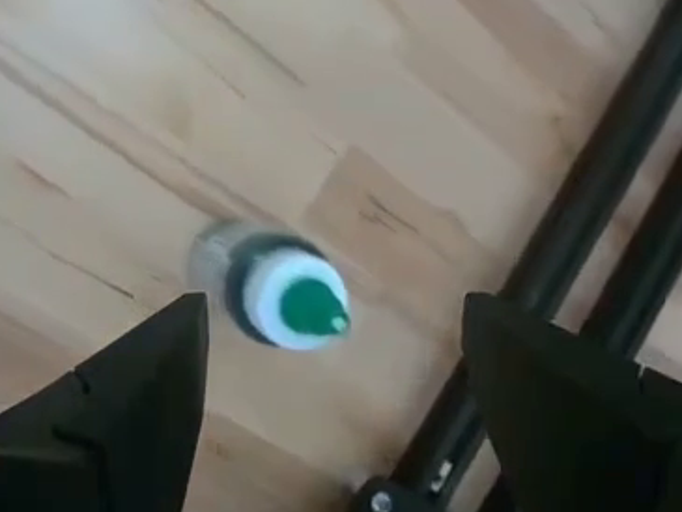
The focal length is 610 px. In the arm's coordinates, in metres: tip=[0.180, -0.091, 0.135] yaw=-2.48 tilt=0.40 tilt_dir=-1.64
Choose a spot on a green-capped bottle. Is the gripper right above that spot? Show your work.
Green-capped bottle: at (292, 299)
Spot straight below the gripper: (203, 228)
Gap right in the image ≈ 0.016 m
Gap up in the image ≈ -0.015 m
Image right, in the arm's axes = (cos(yaw), sin(yaw)) = (cos(-2.48), sin(-2.48)) = (-0.789, -0.614)
Image up, in the arm's axes = (-sin(yaw), cos(yaw)) = (0.614, -0.789)
Move = gap right × image right + gap up × image up = 0.016 × (-0.789, -0.614) + (-0.015) × (0.614, -0.789) = (-0.022, 0.002) m
New position = tip + move = (0.180, -0.091) + (-0.022, 0.002) = (0.158, -0.089) m
Distance to move = √((-0.022)² + 0.002²) = 0.022 m
Lined up (within 0.02 m)? 0.022 ≥ 0.02, so no
